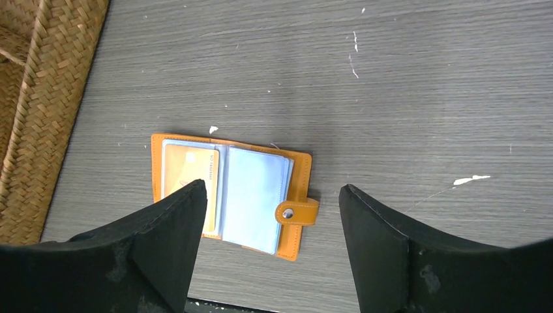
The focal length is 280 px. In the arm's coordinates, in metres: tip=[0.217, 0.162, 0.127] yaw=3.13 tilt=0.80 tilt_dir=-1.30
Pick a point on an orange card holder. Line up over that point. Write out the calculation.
Orange card holder: at (302, 205)
Where the gripper would land: (306, 162)
Error right in the picture ≈ -0.001 m
Error up in the picture ≈ -0.034 m
Picture right, in the arm's axes = (cos(yaw), sin(yaw)) = (cos(3.13), sin(3.13)) = (-1.000, 0.012)
Picture up, in the arm's axes = (-sin(yaw), cos(yaw)) = (-0.012, -1.000)
Move = error right * picture right + error up * picture up = -0.001 * (-1.000, 0.012) + (-0.034) * (-0.012, -1.000) = (0.001, 0.034) m
New position = tip + move = (0.217, 0.162) + (0.001, 0.034) = (0.218, 0.196) m
Distance to move = sqrt(0.001^2 + 0.034^2) = 0.034 m
Already lined up (within 0.02 m)? 0.034 >= 0.02, so no
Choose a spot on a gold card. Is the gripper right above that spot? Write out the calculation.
Gold card: at (190, 162)
Where the gripper would land: (306, 162)
Error right in the picture ≈ -0.117 m
Error up in the picture ≈ -0.004 m
Picture right, in the arm's axes = (cos(yaw), sin(yaw)) = (cos(3.13), sin(3.13)) = (-1.000, 0.012)
Picture up, in the arm's axes = (-sin(yaw), cos(yaw)) = (-0.012, -1.000)
Move = error right * picture right + error up * picture up = -0.117 * (-1.000, 0.012) + (-0.004) * (-0.012, -1.000) = (0.117, 0.003) m
New position = tip + move = (0.217, 0.162) + (0.117, 0.003) = (0.334, 0.165) m
Distance to move = sqrt(0.117^2 + 0.003^2) = 0.117 m
Lined up (within 0.02 m)? 0.117 >= 0.02, so no
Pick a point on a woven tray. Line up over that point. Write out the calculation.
Woven tray: at (51, 29)
Where the gripper would land: (306, 162)
Error right in the picture ≈ -0.223 m
Error up in the picture ≈ 0.118 m
Picture right, in the arm's axes = (cos(yaw), sin(yaw)) = (cos(3.13), sin(3.13)) = (-1.000, 0.012)
Picture up, in the arm's axes = (-sin(yaw), cos(yaw)) = (-0.012, -1.000)
Move = error right * picture right + error up * picture up = -0.223 * (-1.000, 0.012) + 0.118 * (-0.012, -1.000) = (0.222, -0.121) m
New position = tip + move = (0.217, 0.162) + (0.222, -0.121) = (0.439, 0.041) m
Distance to move = sqrt(0.222^2 + (-0.121)^2) = 0.253 m
Already lined up (within 0.02 m)? 0.253 >= 0.02, so no
